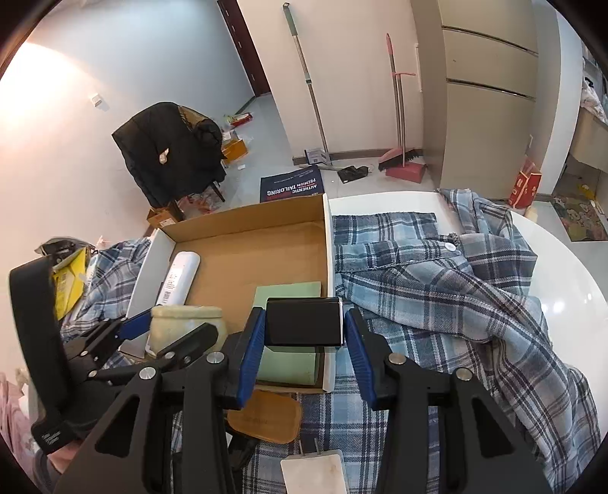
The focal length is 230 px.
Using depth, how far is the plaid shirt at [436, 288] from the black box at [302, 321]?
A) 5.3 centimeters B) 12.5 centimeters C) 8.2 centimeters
B)
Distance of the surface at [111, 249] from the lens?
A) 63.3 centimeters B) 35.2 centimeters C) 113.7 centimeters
B)
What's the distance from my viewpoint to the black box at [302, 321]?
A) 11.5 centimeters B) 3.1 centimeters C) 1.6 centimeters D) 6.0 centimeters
A)
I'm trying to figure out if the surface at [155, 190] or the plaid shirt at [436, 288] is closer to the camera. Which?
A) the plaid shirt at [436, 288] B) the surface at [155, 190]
A)
